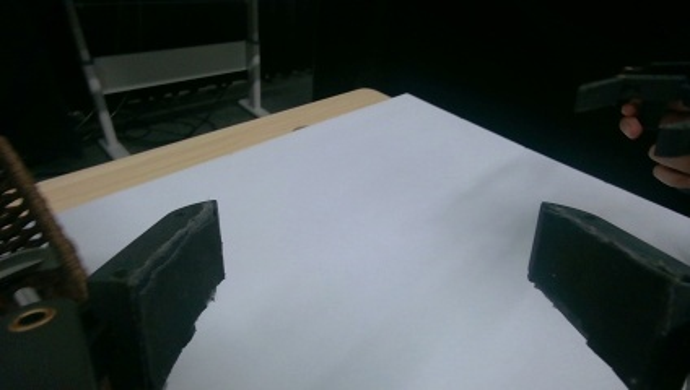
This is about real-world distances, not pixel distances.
distance between pixel 451,65 and pixel 363,171	79.2 centimetres
pixel 412,187 depth from viewpoint	46.4 centimetres
depth at pixel 495,212	44.4 centimetres
depth of pixel 103,65	154.3 centimetres
pixel 15,239 camera range	27.5 centimetres
pixel 363,171 range from camera	47.9 centimetres
closest between pixel 576,303 and pixel 451,65	Pixel 576,303
pixel 495,212 → pixel 576,303 length	38.6 centimetres
